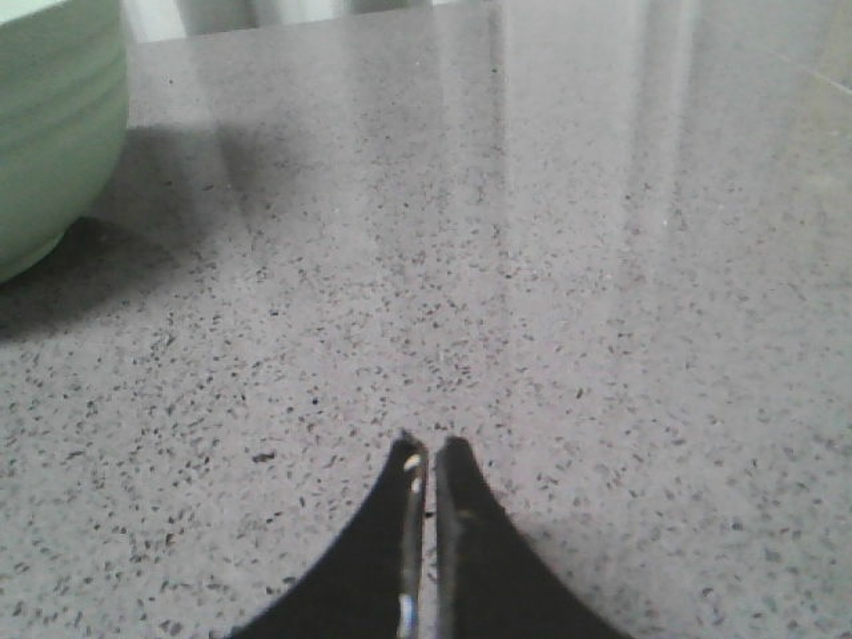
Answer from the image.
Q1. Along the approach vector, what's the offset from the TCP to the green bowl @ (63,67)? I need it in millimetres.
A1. 125

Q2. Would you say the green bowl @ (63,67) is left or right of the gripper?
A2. left

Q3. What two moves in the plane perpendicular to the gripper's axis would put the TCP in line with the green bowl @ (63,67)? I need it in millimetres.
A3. left by 116, up by 69

